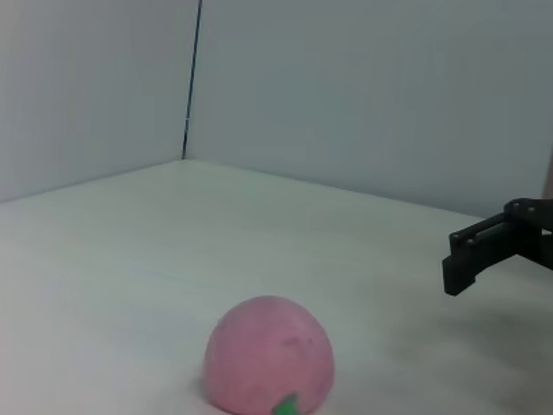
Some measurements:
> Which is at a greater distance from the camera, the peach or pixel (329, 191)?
pixel (329, 191)
